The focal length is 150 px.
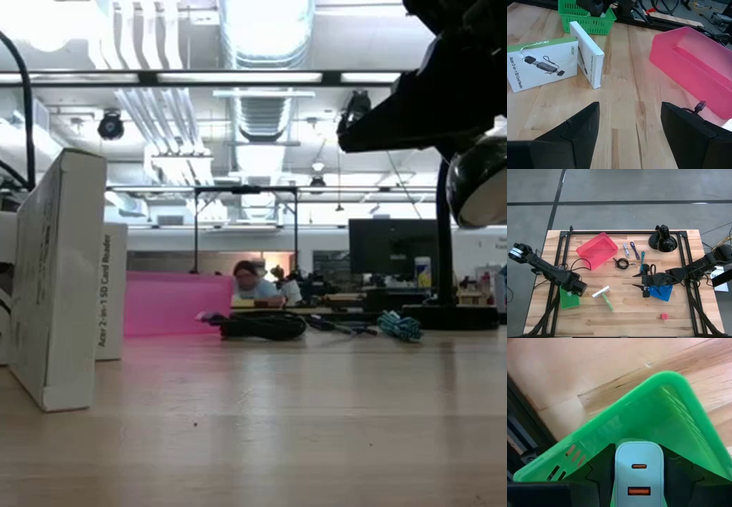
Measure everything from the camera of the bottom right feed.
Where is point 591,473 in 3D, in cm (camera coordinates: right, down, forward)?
(-1.2, 2.1, 6.5)

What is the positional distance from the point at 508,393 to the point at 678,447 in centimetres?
14.1

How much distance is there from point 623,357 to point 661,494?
3.41 inches

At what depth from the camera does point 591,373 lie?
0.358 feet

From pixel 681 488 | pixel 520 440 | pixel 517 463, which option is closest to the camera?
pixel 681 488

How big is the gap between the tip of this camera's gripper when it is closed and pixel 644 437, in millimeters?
24

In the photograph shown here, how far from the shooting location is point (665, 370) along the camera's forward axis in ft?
0.339

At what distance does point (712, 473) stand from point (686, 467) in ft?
0.034

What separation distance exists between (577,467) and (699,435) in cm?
10.7

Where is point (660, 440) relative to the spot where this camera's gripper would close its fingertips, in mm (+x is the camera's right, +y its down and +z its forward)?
(23, -5, 20)

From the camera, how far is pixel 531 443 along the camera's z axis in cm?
12.9

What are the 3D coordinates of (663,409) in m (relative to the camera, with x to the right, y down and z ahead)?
(0.034, -0.010, 0.115)

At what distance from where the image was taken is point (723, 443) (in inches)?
4.94

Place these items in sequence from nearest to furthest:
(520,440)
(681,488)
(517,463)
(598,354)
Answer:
(681,488) → (598,354) → (520,440) → (517,463)

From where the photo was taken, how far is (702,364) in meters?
0.100

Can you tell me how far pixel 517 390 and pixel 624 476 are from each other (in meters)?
0.105

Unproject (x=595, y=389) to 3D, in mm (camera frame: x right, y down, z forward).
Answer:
(-18, -24, 115)

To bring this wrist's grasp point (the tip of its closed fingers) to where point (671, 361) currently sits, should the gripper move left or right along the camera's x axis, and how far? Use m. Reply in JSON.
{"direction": "right", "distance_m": 0.023}

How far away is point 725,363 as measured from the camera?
98 mm

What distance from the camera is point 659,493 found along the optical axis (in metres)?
0.080

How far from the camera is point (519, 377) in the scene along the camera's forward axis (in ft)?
0.378

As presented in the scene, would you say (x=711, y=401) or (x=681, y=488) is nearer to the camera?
(x=681, y=488)

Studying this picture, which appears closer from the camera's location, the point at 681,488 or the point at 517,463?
the point at 681,488

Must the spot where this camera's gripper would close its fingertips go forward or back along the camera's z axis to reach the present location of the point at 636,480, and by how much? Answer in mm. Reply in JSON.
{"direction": "back", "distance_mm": 29}

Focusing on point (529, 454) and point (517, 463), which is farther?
point (517, 463)

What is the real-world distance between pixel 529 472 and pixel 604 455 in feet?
0.158

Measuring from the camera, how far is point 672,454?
86 millimetres
